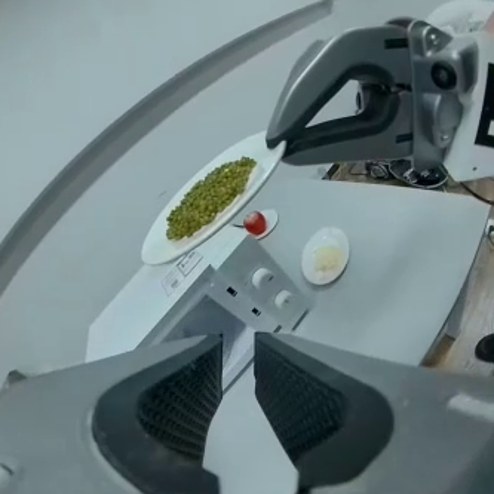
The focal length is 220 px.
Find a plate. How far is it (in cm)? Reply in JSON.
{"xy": [330, 238], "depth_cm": 58.1}
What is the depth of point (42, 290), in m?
1.12
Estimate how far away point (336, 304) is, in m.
0.45
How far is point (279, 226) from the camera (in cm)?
77.8
